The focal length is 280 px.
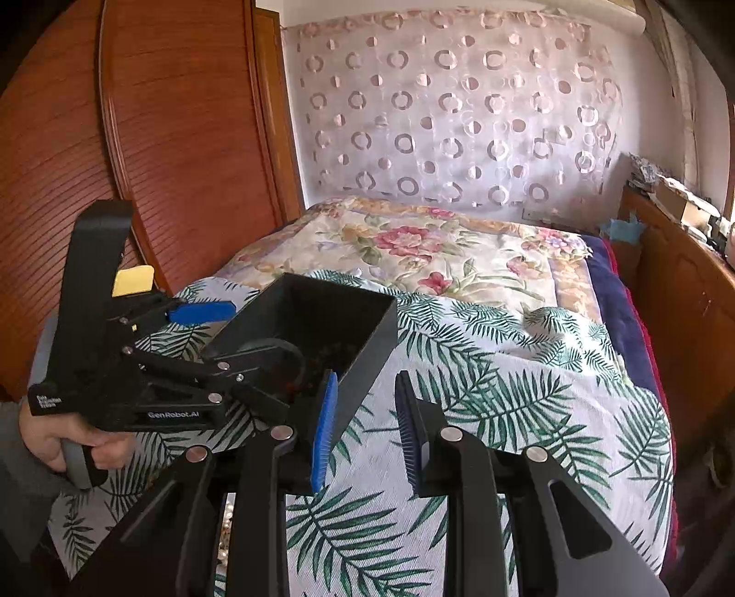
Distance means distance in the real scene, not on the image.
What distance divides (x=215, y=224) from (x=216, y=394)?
42.54 inches

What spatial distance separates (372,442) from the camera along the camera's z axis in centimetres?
19.6

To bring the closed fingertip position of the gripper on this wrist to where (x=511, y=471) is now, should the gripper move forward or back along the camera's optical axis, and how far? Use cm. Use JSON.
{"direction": "back", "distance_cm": 6.6}

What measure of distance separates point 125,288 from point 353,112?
1889 mm

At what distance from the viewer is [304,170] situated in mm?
2126

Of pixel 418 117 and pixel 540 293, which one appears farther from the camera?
pixel 418 117

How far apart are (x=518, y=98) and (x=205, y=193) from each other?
1.825 m

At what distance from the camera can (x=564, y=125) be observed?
1.164 metres

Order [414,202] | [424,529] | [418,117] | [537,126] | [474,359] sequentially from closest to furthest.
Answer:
[424,529]
[474,359]
[537,126]
[418,117]
[414,202]

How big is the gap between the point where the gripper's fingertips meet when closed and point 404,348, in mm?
143

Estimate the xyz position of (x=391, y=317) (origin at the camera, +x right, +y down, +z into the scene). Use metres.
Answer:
(0.020, 0.006, 0.232)

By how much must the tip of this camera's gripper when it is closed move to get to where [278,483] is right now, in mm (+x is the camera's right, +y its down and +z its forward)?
(-24, 9, -68)

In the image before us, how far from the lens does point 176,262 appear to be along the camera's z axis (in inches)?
33.20

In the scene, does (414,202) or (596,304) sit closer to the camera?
(596,304)

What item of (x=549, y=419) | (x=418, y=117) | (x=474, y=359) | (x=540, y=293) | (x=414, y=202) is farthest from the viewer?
(x=414, y=202)

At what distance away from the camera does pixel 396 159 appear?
1.816m

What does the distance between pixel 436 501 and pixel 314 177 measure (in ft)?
7.814

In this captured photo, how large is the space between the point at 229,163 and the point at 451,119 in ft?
4.583

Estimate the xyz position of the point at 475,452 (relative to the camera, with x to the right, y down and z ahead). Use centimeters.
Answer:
(3.1, 4.0, 6.9)

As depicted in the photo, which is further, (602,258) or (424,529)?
(602,258)

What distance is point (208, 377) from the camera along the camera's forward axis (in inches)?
5.25

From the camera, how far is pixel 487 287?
0.792 metres

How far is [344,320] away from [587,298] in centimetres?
84.7

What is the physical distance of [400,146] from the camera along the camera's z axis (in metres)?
1.743

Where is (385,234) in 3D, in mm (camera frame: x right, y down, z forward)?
(77, -308, 1127)

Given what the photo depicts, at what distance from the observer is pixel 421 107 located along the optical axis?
150.7 centimetres

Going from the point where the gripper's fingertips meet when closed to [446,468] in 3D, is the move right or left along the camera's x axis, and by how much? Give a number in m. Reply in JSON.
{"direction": "right", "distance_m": 0.022}
